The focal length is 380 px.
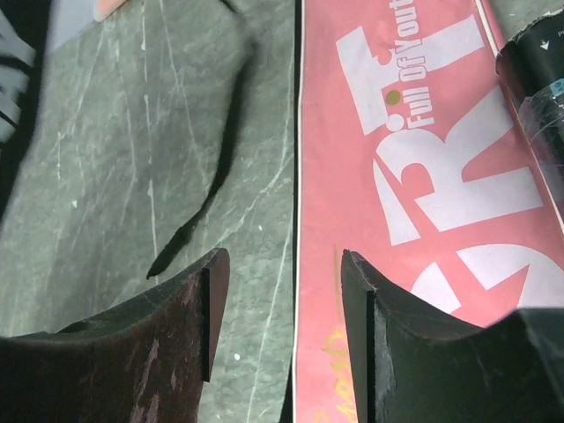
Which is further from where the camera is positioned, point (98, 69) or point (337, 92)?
point (98, 69)

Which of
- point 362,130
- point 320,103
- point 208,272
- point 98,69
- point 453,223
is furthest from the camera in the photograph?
point 98,69

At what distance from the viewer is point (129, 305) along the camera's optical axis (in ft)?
0.301

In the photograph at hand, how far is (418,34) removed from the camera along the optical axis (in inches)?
10.88

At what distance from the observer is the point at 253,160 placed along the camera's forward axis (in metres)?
0.386

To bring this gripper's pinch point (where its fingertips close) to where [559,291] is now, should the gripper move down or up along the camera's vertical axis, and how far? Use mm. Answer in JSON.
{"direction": "down", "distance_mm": 29}

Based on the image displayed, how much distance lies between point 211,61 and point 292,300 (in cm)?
27.6

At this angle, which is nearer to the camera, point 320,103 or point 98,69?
point 320,103

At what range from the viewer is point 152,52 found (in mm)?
494

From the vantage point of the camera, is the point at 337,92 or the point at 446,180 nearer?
the point at 446,180

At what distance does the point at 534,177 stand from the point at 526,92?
0.056 meters

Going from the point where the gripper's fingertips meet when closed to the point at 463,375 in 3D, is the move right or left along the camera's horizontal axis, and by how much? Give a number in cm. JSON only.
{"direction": "right", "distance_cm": 2.0}

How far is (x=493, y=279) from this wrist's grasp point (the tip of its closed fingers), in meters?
0.154

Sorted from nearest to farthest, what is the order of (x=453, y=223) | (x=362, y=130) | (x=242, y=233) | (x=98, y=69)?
(x=453, y=223) < (x=362, y=130) < (x=242, y=233) < (x=98, y=69)

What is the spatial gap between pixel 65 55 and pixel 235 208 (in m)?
0.451

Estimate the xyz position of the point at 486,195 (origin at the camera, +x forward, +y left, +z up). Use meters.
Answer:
(0.239, -0.131, 0.010)

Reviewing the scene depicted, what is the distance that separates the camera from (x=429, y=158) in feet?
0.851

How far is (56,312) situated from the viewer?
1.939 feet

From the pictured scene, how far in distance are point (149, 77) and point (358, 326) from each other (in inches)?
18.90

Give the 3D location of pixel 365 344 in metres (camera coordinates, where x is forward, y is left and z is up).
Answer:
(0.091, -0.020, -0.032)

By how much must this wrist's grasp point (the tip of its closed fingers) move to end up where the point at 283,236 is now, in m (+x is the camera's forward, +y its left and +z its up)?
(0.210, 0.000, -0.005)

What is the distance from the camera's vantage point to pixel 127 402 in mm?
64

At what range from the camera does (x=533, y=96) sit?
0.200m

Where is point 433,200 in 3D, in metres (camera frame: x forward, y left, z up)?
(0.255, -0.103, 0.008)

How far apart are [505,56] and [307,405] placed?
0.282 m

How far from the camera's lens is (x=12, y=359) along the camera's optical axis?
0.142ft
